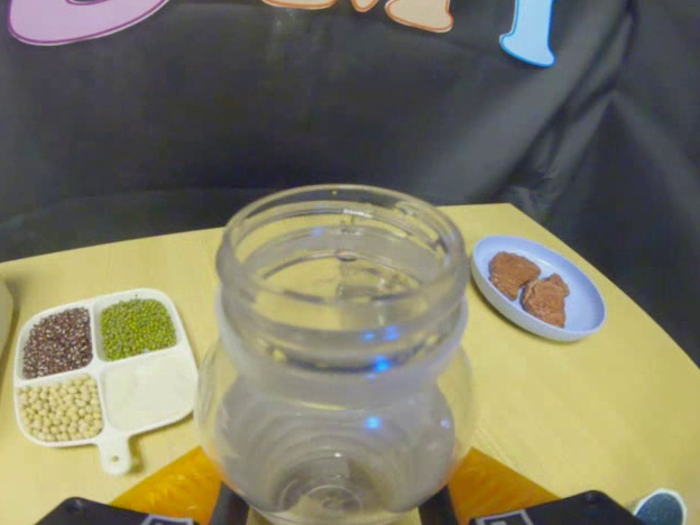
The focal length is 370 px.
Comparing the point at [187, 410] with the point at [596, 378], the object at greater depth is the point at [596, 378].
With the point at [260, 449] set to zero depth, the point at [333, 60] sits at 38.4 centimeters.
The scene depth at the point at [110, 77] is 33.5 centimeters.
The Euclidean distance from the point at [139, 274] to the point at [260, 449] measures 30.4 centimeters.
Relative to the camera, the point at [46, 352] sits at a depth of 20.0 centimeters.
In camera coordinates, the point at [139, 274] has a depth of 31.8 centimeters.
The point at [596, 378] and the point at [110, 77] are 71.3 centimeters apart.
The point at [187, 410] lies at a distance from the point at [46, 352] of about 12.9 centimeters.
